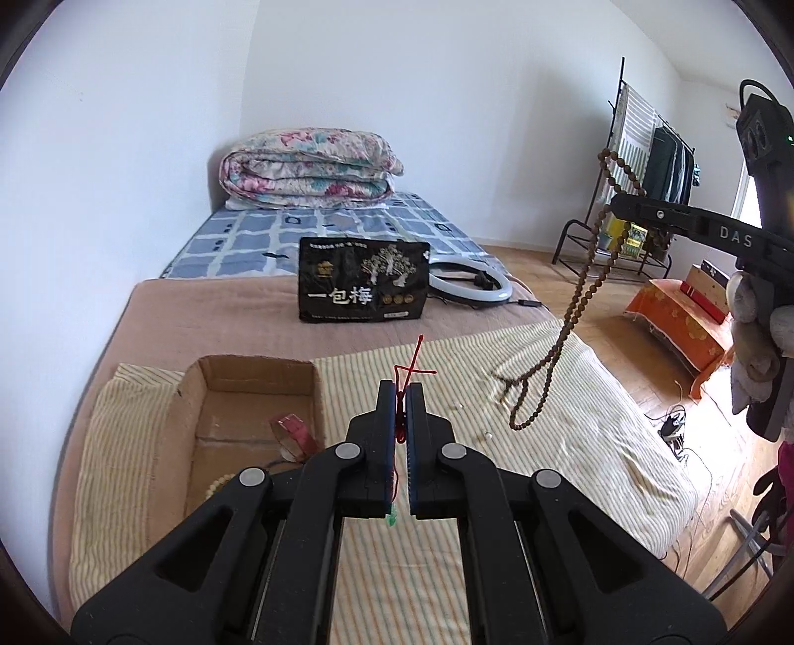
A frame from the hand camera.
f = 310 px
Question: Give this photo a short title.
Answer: Robot grippers working over a bed

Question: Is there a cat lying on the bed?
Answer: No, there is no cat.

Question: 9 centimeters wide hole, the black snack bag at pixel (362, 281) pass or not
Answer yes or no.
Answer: No

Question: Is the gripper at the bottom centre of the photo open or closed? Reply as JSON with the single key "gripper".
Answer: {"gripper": "closed"}

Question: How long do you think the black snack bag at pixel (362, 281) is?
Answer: 23.3 centimeters

